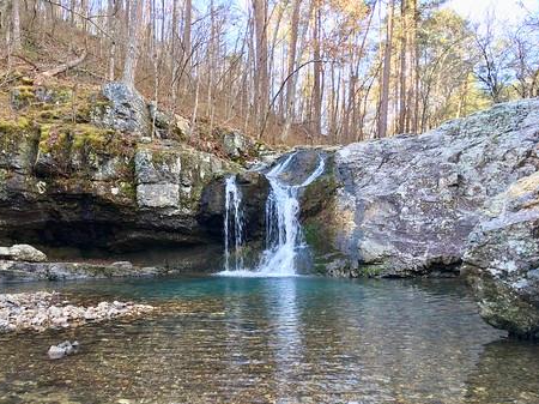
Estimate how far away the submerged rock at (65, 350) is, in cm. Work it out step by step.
Endpoints: (46, 354), (79, 344)
Actual size ≈ 40.5 cm
Size in the image = √((79 − 46)² + (354 − 344)²) = 34 px
Focal length ≈ 490 px
Distance from the camera = focal length × actual size / size in the image = 490 × 40.5 / 34 = 583.7 cm
